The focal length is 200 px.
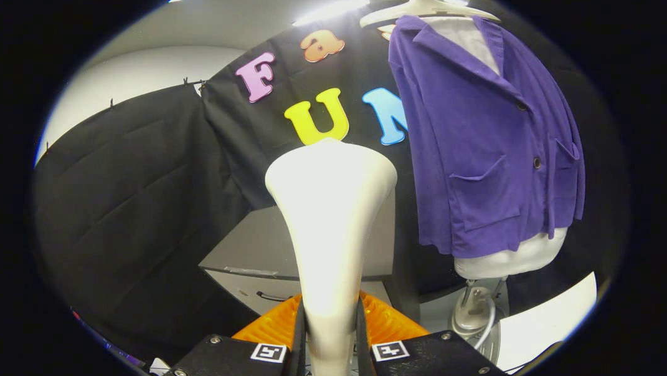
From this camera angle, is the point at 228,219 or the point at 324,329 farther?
the point at 228,219

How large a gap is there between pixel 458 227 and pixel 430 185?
121 millimetres

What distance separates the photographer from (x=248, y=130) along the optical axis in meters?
1.03

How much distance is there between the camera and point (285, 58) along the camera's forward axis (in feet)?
2.81

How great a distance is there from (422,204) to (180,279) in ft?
3.50

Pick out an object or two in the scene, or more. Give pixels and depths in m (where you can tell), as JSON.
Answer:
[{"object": "white mannequin torso", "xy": [512, 258]}, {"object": "white garment steamer", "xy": [329, 224], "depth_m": 0.114}, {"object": "purple jacket", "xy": [484, 143], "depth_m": 0.287}, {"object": "white hanger", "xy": [421, 7]}, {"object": "grey cabinet", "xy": [263, 252], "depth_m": 0.397}]

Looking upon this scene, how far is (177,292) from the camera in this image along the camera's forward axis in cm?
62.7

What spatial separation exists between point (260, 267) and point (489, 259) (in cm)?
50.4

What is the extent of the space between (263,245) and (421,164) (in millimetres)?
396

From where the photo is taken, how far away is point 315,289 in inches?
4.11

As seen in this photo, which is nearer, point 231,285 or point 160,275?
point 231,285

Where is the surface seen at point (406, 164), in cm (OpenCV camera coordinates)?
(32.6, -12.3, 86.6)

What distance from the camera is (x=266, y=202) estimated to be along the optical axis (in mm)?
1134

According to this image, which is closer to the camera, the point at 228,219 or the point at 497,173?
the point at 497,173

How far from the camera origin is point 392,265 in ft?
0.79

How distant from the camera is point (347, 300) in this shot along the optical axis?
10.2cm

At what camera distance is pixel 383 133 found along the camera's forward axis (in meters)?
0.87

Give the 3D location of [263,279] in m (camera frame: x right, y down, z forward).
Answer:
(-0.131, 0.194, 0.329)
